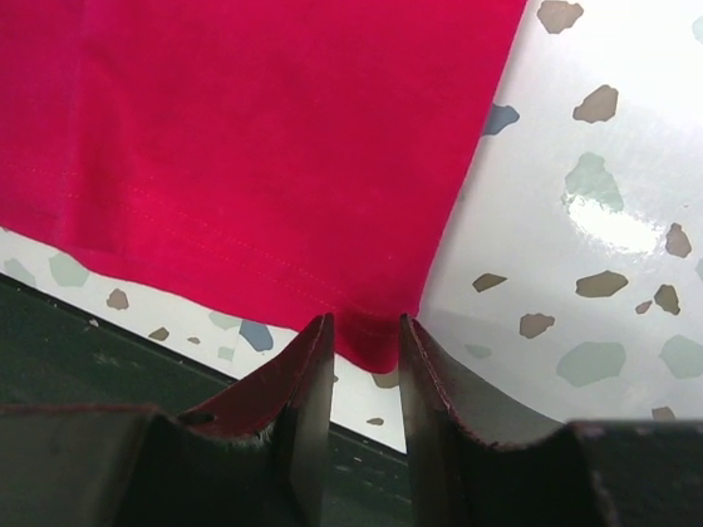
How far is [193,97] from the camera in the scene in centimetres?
14.5

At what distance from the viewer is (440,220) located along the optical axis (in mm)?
143

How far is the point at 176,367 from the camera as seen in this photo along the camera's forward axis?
0.197m

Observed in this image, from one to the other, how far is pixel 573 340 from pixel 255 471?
0.127 meters

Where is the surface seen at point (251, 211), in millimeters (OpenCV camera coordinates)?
(-31, -16, 156)

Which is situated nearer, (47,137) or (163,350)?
(47,137)

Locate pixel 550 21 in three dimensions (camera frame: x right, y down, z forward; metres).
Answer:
(0.049, -0.059, 0.119)

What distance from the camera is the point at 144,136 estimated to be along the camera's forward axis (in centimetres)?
15.3

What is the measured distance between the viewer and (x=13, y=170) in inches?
6.77

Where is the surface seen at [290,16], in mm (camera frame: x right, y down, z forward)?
(-16, -65, 130)

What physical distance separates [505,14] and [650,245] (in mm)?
74

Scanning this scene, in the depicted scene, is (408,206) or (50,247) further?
(50,247)

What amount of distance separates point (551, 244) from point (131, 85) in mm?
131

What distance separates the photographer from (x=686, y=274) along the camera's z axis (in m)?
0.134

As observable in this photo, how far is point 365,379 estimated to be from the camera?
0.584 ft

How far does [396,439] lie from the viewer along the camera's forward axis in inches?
7.31

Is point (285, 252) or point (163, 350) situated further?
point (163, 350)

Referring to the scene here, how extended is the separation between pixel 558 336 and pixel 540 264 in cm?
2.6

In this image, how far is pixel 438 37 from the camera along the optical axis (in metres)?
0.124

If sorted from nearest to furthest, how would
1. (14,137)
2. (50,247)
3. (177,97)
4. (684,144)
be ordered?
(684,144) < (177,97) < (14,137) < (50,247)

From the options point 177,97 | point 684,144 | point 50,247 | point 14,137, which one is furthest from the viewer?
point 50,247

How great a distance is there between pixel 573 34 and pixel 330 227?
0.270 ft

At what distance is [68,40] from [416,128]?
0.106m
